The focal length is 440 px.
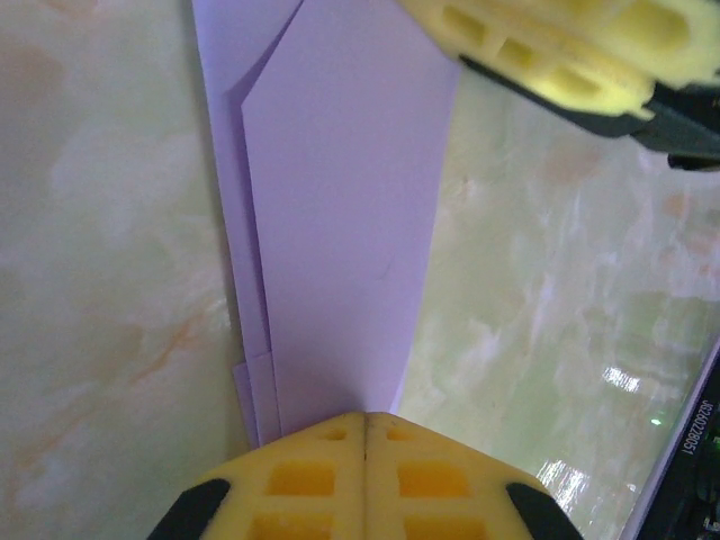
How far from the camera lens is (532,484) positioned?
6.4cm

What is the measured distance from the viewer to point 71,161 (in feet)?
0.19

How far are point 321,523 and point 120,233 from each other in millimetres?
48

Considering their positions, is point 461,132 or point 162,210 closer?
point 162,210

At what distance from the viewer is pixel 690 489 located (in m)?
0.26

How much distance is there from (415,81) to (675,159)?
0.06 meters

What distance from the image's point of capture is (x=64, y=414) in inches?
2.38

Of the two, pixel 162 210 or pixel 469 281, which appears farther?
pixel 469 281

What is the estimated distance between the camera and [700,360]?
27.7cm

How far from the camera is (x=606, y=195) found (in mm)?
161

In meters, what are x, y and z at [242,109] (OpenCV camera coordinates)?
(-0.019, -0.026, 0.071)

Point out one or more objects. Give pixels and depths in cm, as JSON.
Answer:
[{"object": "lavender paper", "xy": [339, 225], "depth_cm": 8.6}]

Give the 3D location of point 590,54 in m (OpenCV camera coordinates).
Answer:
(0.037, -0.034, 0.070)

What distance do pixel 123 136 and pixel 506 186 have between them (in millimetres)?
94

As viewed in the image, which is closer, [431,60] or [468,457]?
[468,457]

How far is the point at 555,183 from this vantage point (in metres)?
0.14

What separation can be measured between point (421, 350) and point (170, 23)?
0.267 feet

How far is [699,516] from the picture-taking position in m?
0.25
